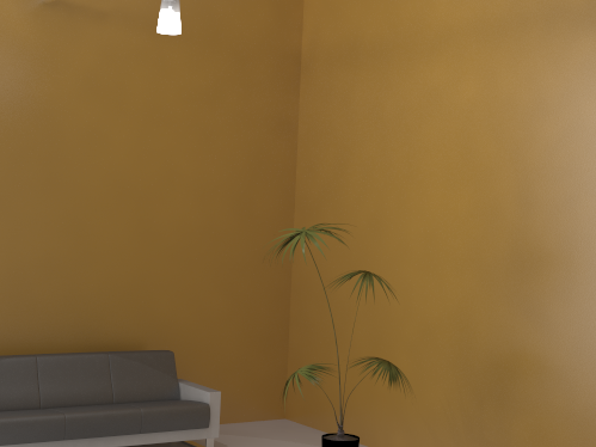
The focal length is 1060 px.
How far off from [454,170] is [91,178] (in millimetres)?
3241

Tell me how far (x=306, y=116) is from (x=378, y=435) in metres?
3.19

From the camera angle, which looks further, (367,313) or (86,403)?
(367,313)

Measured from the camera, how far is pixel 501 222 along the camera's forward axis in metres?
8.20

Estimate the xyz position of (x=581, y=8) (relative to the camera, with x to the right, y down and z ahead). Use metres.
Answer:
(2.06, -1.55, 7.55)

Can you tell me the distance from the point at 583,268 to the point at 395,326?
219cm

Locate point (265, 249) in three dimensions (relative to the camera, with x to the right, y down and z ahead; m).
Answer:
(-0.32, 0.25, 10.52)

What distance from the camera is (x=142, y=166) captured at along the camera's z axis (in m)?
9.77

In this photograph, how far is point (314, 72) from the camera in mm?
10469

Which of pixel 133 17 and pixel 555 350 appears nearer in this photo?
pixel 555 350

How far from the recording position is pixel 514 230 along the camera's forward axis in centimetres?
808

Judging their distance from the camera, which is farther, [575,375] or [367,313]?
[367,313]

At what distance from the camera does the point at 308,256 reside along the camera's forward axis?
411 inches

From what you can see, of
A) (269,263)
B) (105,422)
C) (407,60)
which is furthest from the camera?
(269,263)

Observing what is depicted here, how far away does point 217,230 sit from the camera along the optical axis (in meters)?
10.2

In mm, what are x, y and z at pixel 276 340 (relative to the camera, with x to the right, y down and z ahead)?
(-210, 1142, 10617)

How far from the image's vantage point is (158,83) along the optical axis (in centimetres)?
983

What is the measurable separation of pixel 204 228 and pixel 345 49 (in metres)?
2.17

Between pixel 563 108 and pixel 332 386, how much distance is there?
3.70m

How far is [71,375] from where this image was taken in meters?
9.02

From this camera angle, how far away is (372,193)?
378 inches

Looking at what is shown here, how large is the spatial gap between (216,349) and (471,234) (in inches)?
118

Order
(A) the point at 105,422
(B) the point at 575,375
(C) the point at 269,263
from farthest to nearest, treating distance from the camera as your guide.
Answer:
1. (C) the point at 269,263
2. (A) the point at 105,422
3. (B) the point at 575,375
